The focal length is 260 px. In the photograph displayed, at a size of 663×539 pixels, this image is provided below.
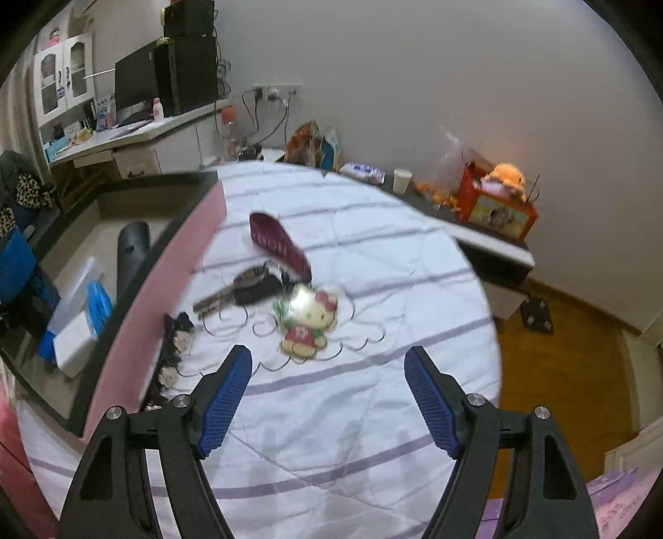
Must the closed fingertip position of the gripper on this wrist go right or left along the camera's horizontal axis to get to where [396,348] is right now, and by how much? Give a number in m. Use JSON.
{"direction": "right", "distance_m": 0.051}

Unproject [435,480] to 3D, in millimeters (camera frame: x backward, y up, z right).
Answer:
(-115, -124, 68)

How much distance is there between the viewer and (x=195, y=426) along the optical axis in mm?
62

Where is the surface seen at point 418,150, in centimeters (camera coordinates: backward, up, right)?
(-92.9, 56.9, 38.7)

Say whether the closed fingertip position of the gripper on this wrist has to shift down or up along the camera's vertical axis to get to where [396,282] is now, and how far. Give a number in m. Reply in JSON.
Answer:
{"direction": "up", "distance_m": 0.038}

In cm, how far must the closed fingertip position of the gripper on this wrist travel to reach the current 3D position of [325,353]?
5.0

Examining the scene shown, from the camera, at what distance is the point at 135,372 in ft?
0.455

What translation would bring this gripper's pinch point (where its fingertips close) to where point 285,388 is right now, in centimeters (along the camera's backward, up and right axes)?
(-2.9, -3.2, -2.9)

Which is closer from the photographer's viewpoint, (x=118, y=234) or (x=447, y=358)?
(x=447, y=358)

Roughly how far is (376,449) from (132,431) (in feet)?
0.437

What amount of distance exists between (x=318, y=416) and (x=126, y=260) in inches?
9.18

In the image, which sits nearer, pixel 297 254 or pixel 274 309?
pixel 274 309

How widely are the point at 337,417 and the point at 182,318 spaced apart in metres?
0.138

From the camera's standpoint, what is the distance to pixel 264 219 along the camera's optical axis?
0.241 meters

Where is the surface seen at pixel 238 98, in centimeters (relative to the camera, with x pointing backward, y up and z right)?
(-94.2, 90.3, -43.2)

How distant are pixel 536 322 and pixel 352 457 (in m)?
1.465

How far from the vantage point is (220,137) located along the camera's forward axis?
1.001m

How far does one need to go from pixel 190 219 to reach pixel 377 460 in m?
0.244

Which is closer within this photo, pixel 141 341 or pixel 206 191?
pixel 141 341

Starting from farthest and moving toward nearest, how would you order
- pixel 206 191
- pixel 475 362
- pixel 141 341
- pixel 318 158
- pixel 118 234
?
pixel 318 158
pixel 118 234
pixel 206 191
pixel 475 362
pixel 141 341

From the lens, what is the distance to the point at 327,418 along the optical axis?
146 mm

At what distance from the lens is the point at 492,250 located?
788 mm

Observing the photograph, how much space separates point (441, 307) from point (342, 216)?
15.1 cm

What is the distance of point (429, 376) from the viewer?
0.088m

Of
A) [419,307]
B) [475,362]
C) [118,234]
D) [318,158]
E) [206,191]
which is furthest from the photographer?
[318,158]

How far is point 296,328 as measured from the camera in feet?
0.598

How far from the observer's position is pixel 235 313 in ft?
0.641
